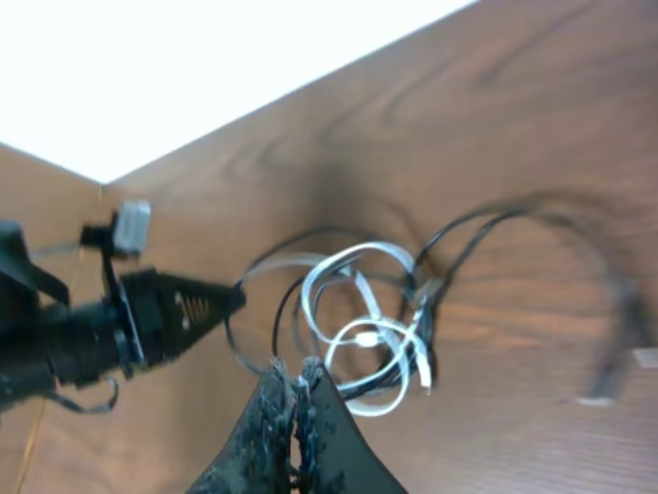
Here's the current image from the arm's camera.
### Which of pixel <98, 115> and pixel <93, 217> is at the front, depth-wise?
Pixel <98, 115> is closest.

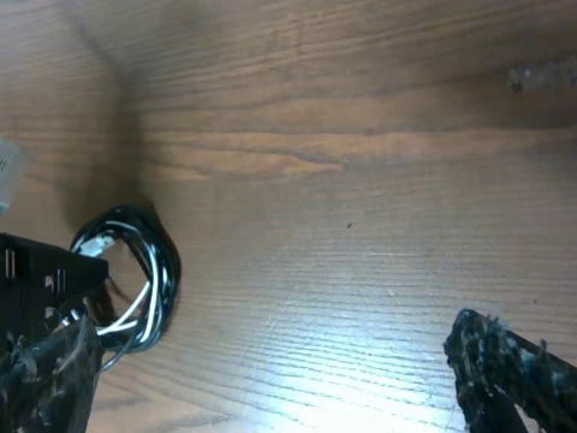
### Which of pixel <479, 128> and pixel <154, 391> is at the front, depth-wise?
Pixel <479, 128> is closest.

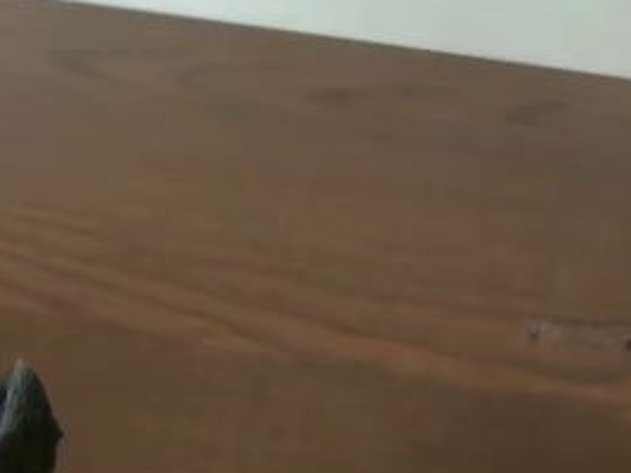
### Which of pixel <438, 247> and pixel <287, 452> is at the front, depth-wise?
Pixel <287, 452> is closest.

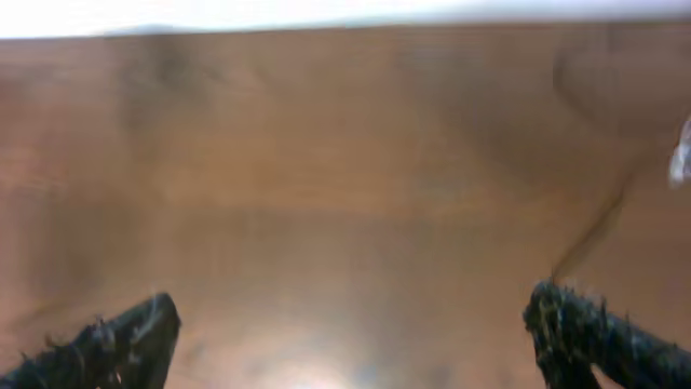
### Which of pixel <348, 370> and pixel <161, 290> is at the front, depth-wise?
Pixel <348, 370> is closest.

